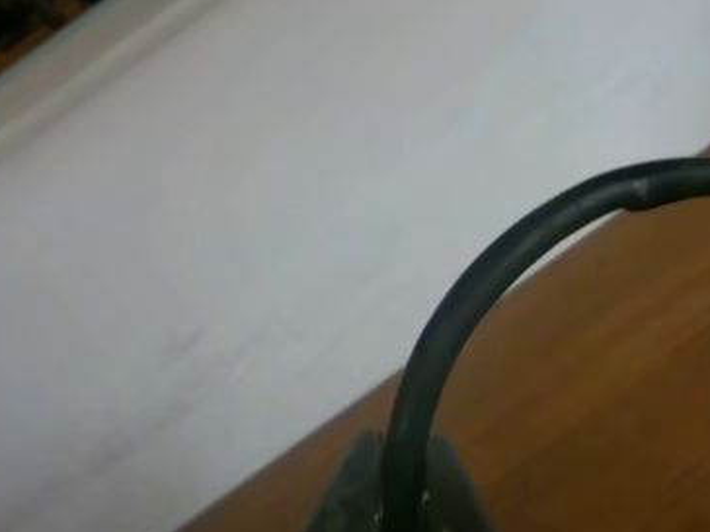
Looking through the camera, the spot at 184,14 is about 0.384 meters away.
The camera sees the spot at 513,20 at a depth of 0.447 meters.
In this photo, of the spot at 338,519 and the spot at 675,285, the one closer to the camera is the spot at 338,519.
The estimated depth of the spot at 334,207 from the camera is 0.491 meters.
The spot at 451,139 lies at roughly 0.488 meters from the camera.
